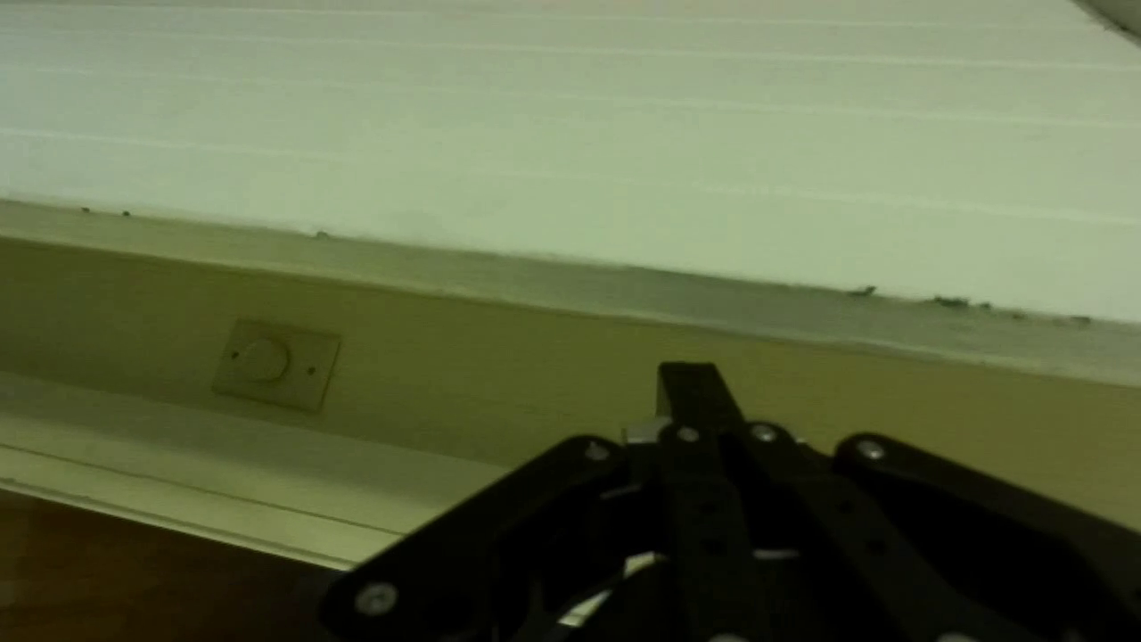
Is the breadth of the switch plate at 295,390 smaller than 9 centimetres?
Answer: yes
